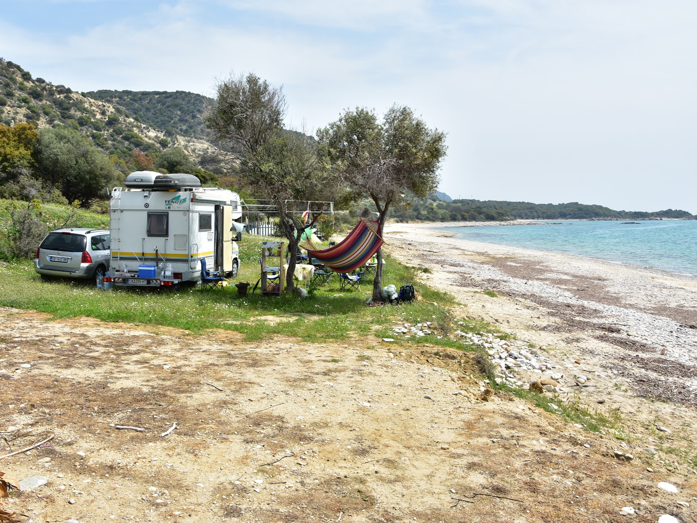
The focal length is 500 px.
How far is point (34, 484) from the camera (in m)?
3.69
